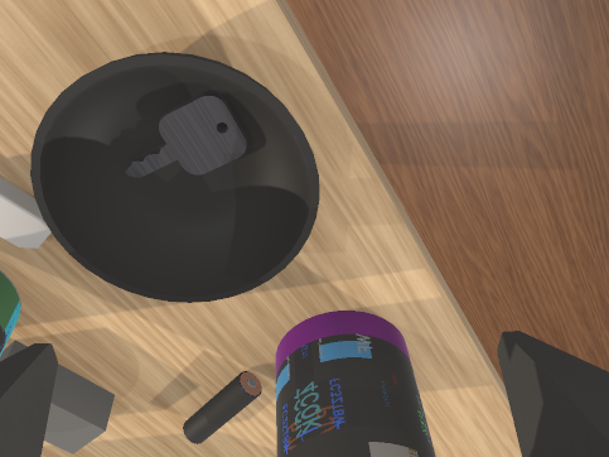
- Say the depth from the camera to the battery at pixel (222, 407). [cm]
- About 27.8 centimetres.
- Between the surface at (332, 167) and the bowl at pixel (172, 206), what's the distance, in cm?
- About 6.3 centimetres.
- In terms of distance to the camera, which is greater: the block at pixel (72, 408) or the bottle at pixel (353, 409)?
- The block.
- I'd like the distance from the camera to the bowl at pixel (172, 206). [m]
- About 0.219 metres.
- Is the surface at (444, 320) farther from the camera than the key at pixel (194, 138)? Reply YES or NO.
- YES.
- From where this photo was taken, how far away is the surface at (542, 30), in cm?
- About 113.9 centimetres.
